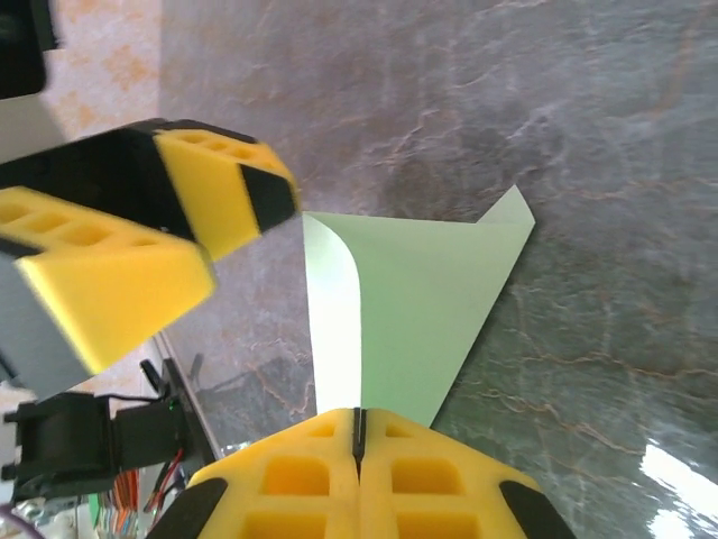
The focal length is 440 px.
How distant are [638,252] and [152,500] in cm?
53.3

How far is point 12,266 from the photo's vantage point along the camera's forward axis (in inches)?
3.69

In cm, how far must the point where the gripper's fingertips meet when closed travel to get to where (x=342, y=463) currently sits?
2.6

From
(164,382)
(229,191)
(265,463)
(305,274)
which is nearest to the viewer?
(265,463)

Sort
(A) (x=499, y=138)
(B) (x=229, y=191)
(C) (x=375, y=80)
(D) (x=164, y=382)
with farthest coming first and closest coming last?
(D) (x=164, y=382), (C) (x=375, y=80), (B) (x=229, y=191), (A) (x=499, y=138)

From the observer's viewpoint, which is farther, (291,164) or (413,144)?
(291,164)

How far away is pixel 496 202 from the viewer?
0.427 ft

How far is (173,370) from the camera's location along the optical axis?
0.516 metres

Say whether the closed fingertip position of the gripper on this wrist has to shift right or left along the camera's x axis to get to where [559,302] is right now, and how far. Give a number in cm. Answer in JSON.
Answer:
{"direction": "right", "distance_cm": 5.1}

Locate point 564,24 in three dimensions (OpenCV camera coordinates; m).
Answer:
(0.051, -0.062, 0.111)

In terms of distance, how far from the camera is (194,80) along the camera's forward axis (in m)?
0.415

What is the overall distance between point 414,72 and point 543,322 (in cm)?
9.9

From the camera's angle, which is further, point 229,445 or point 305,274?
point 229,445

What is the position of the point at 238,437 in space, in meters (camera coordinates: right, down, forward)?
(-0.096, 0.132, 0.336)

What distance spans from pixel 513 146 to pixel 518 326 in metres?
0.051

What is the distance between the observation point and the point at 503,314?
0.424 ft

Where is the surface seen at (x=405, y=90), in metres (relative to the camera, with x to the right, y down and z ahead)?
(0.016, -0.065, 0.163)

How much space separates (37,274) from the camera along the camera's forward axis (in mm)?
95

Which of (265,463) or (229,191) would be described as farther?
(229,191)

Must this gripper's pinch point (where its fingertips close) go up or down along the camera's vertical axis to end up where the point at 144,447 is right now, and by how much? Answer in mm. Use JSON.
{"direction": "down", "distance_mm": 141}

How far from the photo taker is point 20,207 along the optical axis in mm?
113

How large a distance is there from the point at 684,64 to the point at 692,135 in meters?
0.015

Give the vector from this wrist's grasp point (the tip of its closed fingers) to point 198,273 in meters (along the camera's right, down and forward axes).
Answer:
(-0.043, -0.033, 0.019)

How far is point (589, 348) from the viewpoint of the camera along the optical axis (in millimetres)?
108

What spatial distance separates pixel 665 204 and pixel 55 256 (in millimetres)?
134

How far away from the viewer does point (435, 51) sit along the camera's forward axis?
149 mm

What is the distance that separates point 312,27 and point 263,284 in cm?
15.2
